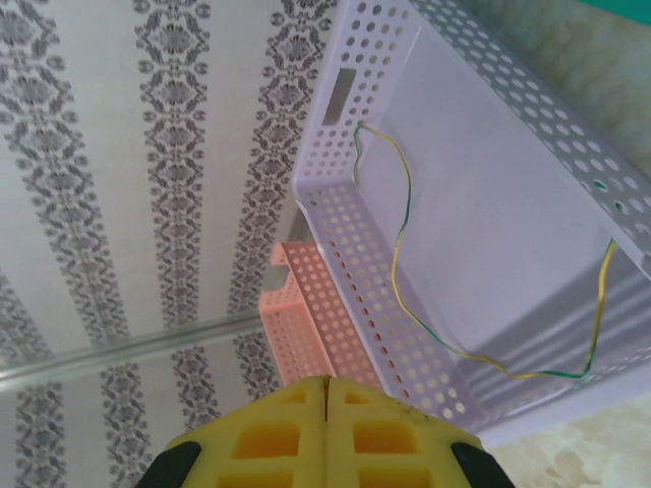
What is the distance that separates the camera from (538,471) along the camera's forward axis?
32.9 centimetres

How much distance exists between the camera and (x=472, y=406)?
0.37 meters

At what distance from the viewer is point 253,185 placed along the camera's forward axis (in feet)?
1.98

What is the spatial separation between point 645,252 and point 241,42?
407 millimetres

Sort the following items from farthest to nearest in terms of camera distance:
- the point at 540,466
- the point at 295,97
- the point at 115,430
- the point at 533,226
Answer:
1. the point at 115,430
2. the point at 295,97
3. the point at 540,466
4. the point at 533,226

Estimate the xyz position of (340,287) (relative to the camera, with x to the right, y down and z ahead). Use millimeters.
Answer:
(15, 41, 421)

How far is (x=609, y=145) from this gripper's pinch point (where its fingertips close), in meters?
0.25

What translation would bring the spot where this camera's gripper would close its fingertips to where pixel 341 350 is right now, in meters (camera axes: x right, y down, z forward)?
(0.018, 0.089, 0.393)

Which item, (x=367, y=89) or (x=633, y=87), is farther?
(x=367, y=89)

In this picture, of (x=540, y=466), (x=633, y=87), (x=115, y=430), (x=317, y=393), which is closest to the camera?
(x=317, y=393)

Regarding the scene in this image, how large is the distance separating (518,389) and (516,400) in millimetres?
11

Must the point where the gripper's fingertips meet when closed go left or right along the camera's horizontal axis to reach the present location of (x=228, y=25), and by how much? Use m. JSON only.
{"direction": "left", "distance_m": 0.100}

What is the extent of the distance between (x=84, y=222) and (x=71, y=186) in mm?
68

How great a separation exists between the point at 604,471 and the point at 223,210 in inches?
21.33

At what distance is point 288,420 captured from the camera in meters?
0.07

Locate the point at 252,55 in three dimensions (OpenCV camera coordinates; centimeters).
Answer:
(-8.1, -21.4, 44.0)

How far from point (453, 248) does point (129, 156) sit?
391mm

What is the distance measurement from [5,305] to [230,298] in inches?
14.83

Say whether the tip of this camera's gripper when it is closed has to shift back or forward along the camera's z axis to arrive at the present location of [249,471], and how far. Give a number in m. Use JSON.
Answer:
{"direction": "back", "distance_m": 0.035}

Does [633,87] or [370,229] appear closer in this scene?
[633,87]

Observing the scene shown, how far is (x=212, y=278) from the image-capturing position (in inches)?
30.04

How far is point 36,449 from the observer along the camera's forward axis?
2.268ft

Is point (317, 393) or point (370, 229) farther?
point (370, 229)

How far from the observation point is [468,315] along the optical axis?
0.37 m

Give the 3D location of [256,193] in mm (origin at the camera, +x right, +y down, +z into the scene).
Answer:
(-107, -85, 622)

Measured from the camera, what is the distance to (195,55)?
1.370 feet

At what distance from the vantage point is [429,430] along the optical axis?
2.63 inches
